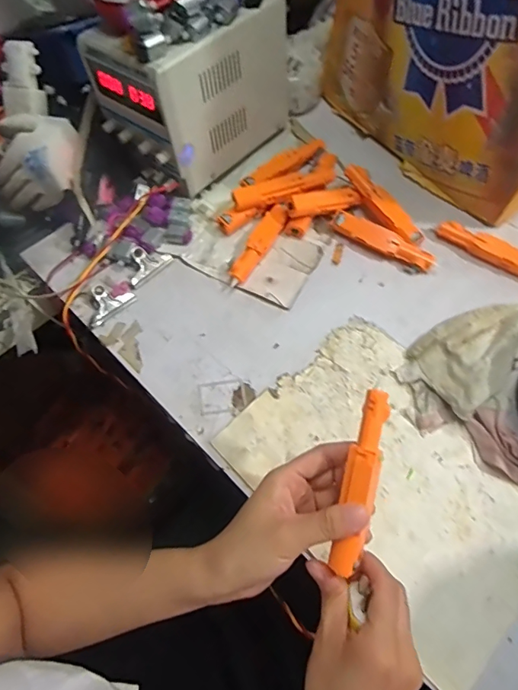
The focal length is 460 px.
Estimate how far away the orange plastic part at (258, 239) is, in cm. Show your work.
Edge pixels: (284, 204), (232, 283)
Physical size ≈ 10.7 cm
Apparent size = √((284 - 232)² + (283 - 204)²) = 95 px
Depth = focal length · physical size / apparent size = 460 · 10.7 / 95 = 51.8 cm
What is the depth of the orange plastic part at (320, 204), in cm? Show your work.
Edge pixels: (289, 211), (359, 197)
Physical size ≈ 8.3 cm
Apparent size = √((359 - 289)² + (211 - 197)²) = 71 px
Depth = focal length · physical size / apparent size = 460 · 8.3 / 71 = 53.8 cm
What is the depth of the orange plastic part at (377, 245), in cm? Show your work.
Edge pixels: (333, 217), (432, 266)
Physical size ≈ 12.6 cm
Apparent size = √((432 - 333)² + (266 - 217)²) = 110 px
Depth = focal length · physical size / apparent size = 460 · 12.6 / 110 = 52.7 cm
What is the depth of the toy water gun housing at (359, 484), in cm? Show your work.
Edge pixels: (375, 388), (343, 578)
Physical size ≈ 12.6 cm
Apparent size = √((375 - 343)² + (578 - 388)²) = 193 px
Depth = focal length · physical size / apparent size = 460 · 12.6 / 193 = 30.0 cm
